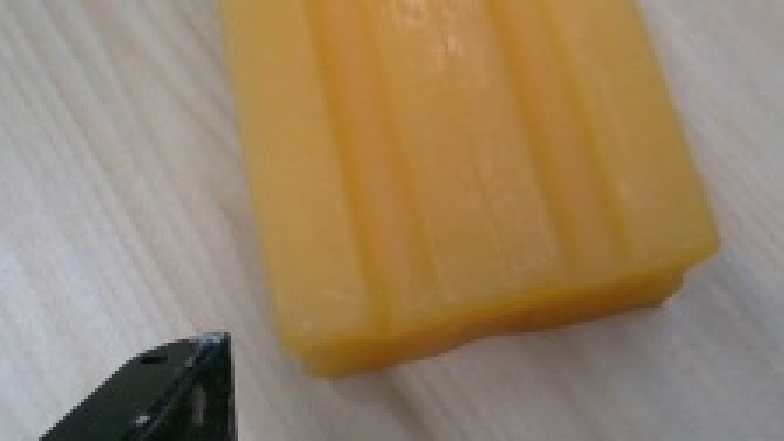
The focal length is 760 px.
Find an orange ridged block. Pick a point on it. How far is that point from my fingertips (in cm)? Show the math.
Where the fingertips would meet: at (510, 362), depth ≈ 11.2 cm
Orange ridged block: at (481, 204), depth ≈ 12.7 cm
Ahead = object depth - fingertip depth = 12.7 - 11.2 = 1.5 cm
Right of the fingertips ≈ -0.4 cm
Down from the fingertips ≈ -2.5 cm
Straight-line distance = √(ahead² + right² + down²) = √(1.5² + (-0.4)² + (-2.5)²) = 2.9 cm
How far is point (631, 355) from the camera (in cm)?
15.0
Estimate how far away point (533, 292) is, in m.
0.12
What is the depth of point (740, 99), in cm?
16.3
